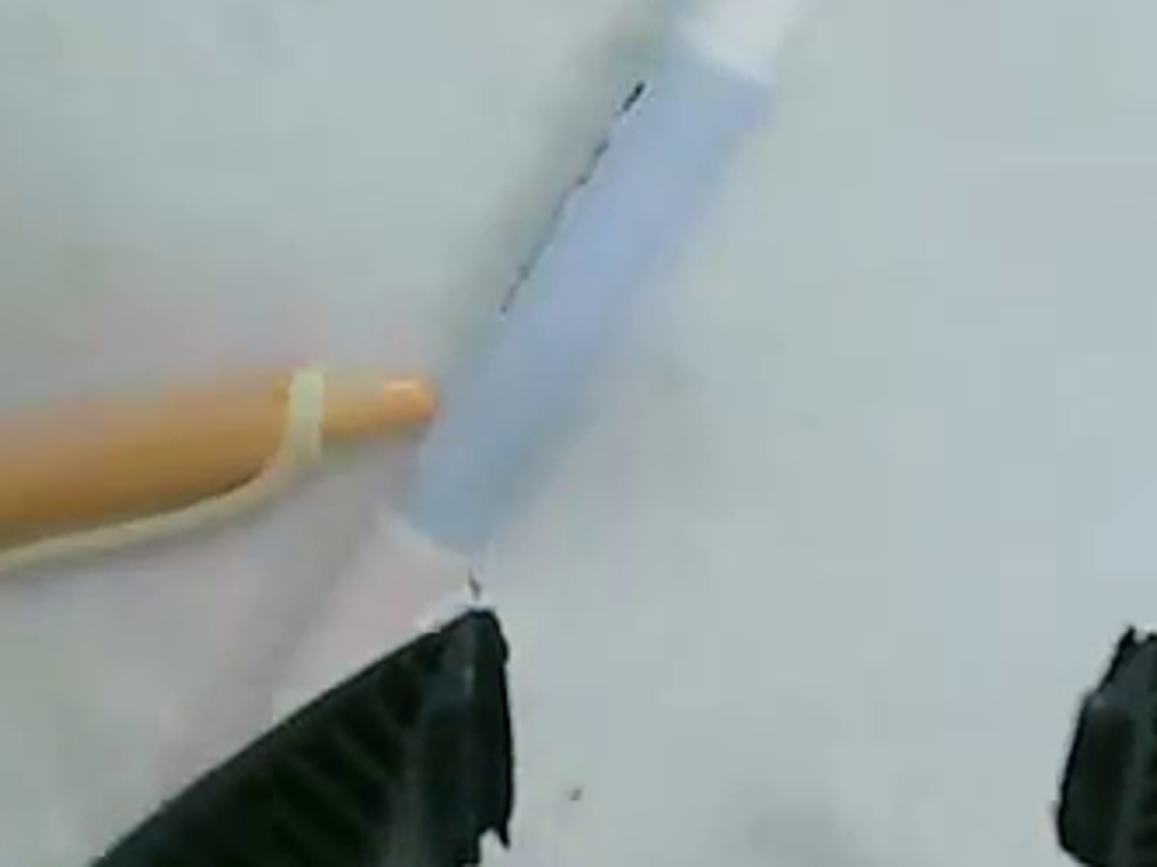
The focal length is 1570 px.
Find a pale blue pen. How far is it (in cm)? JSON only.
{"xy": [512, 410], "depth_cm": 19.3}
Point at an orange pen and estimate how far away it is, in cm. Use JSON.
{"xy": [106, 466], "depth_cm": 18.8}
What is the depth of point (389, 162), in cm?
18.9
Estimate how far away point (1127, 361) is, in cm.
19.4
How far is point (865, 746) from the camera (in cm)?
20.0
